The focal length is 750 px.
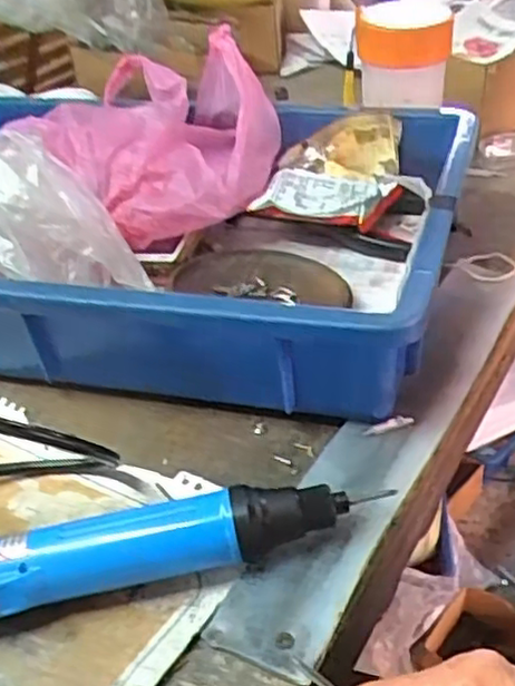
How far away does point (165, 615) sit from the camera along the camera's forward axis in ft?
1.06

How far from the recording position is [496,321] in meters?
0.47

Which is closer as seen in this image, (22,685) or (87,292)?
(22,685)

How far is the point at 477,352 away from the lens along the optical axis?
1.457 ft

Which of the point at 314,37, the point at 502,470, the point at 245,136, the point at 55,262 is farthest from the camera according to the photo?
the point at 502,470

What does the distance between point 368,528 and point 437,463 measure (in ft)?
0.23

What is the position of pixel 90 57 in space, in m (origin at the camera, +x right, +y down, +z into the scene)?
(-0.160, -0.273, 0.786)

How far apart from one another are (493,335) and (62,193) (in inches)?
10.73

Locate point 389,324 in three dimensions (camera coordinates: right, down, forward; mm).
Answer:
(61, -8, 349)

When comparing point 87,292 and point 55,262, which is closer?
point 87,292

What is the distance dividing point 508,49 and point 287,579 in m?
0.56

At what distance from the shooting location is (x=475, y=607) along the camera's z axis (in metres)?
0.97

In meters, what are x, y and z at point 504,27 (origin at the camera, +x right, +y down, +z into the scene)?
(0.226, -0.285, 0.716)

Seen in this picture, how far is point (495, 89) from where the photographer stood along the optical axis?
0.68 meters

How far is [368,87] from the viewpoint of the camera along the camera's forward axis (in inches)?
23.37

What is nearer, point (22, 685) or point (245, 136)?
point (22, 685)

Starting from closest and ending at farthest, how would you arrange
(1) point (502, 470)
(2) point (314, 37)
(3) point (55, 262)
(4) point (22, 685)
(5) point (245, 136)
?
1. (4) point (22, 685)
2. (3) point (55, 262)
3. (5) point (245, 136)
4. (2) point (314, 37)
5. (1) point (502, 470)

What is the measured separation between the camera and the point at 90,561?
321 mm

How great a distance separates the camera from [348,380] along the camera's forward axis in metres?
0.38

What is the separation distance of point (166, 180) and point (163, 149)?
1.05 inches

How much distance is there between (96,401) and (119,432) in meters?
0.03

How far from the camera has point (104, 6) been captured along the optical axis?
2.469 ft

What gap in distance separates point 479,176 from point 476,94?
0.08 m
